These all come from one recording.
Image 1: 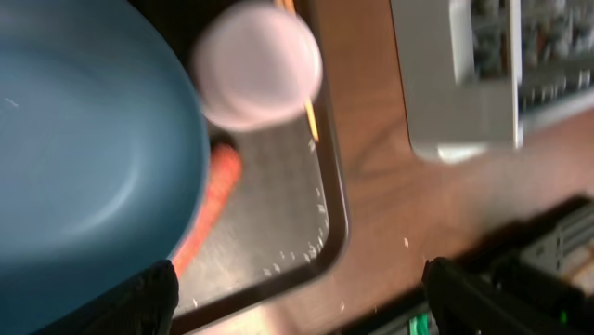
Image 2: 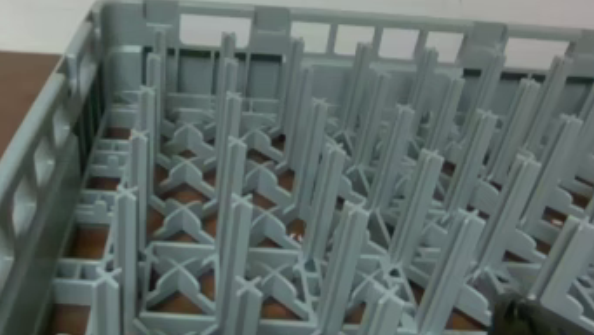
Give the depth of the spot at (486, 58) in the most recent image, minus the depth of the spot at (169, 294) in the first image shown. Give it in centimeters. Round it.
39 cm.
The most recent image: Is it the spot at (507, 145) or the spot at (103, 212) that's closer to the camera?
The spot at (103, 212).
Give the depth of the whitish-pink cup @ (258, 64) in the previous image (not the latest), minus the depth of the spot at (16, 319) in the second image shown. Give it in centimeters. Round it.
-9 cm.
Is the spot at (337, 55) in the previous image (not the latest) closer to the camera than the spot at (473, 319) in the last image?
Yes.
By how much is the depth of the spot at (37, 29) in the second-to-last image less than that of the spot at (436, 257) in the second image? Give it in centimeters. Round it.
20 cm.
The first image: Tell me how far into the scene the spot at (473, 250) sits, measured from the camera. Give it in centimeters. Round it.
36 cm.
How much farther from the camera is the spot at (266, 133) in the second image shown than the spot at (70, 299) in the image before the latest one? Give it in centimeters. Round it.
30 cm.
